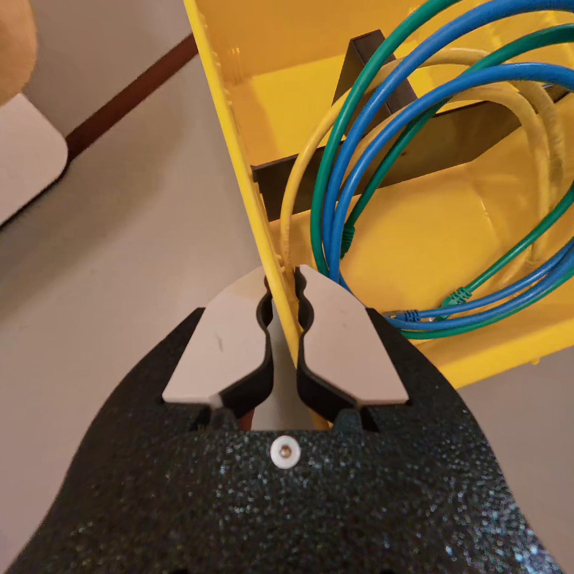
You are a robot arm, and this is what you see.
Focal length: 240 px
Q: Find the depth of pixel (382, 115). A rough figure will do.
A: 16 cm
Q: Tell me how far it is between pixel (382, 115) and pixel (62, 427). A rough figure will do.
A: 33 cm
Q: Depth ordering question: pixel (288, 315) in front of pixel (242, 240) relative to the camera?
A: yes
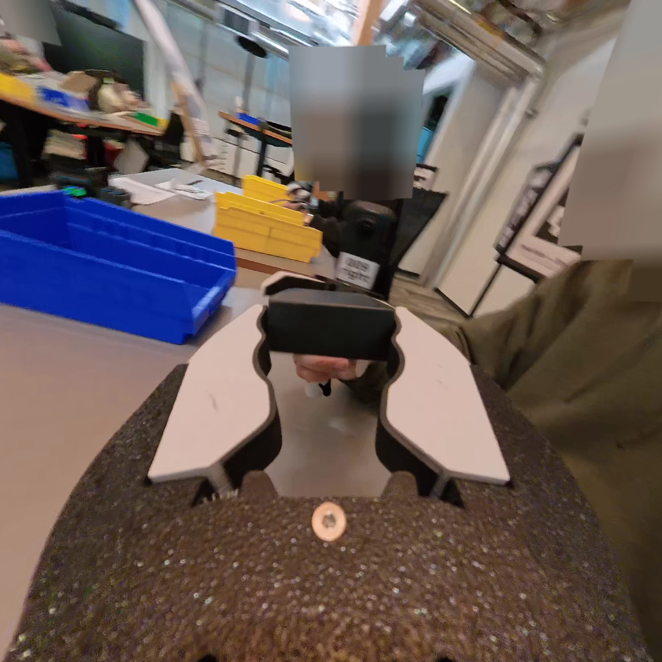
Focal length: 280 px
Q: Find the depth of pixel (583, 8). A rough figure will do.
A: 254 cm
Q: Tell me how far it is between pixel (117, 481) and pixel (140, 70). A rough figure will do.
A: 721 cm
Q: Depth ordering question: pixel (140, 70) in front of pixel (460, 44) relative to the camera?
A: no
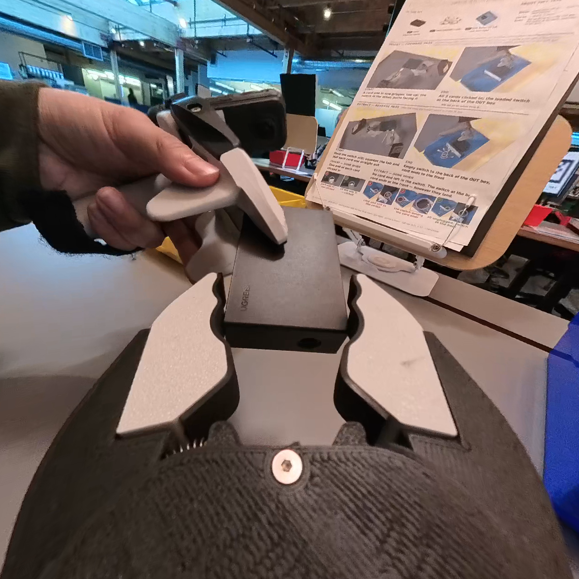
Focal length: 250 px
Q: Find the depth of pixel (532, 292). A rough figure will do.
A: 257 cm
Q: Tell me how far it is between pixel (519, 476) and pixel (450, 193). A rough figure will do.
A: 43 cm
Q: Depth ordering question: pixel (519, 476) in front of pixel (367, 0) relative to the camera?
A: yes
